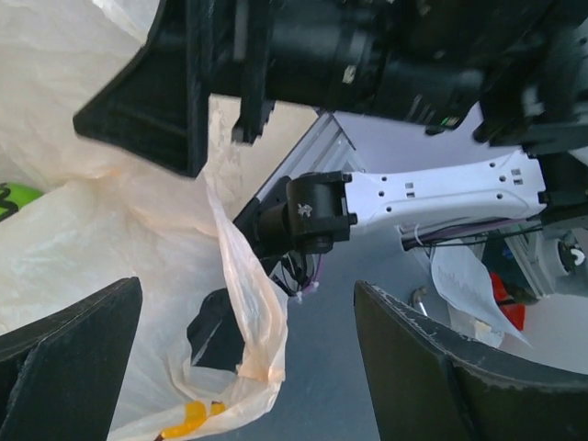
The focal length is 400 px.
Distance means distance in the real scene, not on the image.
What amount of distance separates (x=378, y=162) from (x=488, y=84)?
57.5cm

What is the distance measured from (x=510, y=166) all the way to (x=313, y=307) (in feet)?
1.010

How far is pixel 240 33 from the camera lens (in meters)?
0.172

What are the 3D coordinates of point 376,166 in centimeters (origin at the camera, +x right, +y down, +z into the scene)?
(15.5, -10.3, 76.8)

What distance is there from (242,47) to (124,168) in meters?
0.155

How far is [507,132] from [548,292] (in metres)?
1.268

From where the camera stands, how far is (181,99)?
0.605 feet

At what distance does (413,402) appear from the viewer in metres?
0.091

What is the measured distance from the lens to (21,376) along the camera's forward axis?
0.071 meters

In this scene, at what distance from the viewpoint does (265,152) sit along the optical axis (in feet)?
1.949

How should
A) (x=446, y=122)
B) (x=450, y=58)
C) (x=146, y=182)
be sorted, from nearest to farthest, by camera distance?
(x=450, y=58) < (x=446, y=122) < (x=146, y=182)

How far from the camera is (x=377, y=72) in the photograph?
0.624 ft

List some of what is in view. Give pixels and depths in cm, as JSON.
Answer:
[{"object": "loop handle", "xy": [252, 303], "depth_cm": 24.4}]

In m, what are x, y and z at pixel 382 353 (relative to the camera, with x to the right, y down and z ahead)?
(0.025, 0.038, 0.113)

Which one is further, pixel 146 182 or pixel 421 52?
pixel 146 182

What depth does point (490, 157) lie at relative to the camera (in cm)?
66.4

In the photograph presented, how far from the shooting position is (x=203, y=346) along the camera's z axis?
0.434m

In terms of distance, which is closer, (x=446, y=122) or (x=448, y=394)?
(x=448, y=394)
